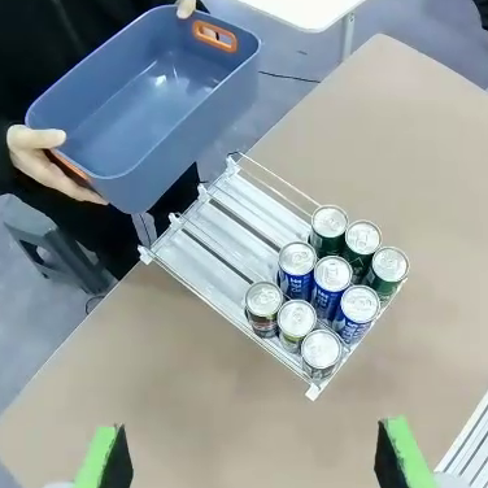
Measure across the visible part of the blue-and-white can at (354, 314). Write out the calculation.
Physical size ≈ 5.0 cm
Edge pixels: (338, 309), (373, 321)
Size in pixels = √((373 - 338)² + (321 - 309)²) = 37 px
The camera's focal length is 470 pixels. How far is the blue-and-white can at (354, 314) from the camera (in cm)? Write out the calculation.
Distance from the camera = focal length · physical size / size in pixels = 470 · 5.0 / 37 = 63.5 cm
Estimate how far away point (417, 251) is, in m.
0.771
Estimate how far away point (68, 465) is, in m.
0.680
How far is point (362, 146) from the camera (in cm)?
85.1
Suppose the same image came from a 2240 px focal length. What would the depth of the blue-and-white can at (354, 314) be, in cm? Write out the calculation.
Distance from the camera = focal length · physical size / size in pixels = 2240 · 5.0 / 37 = 302.7 cm
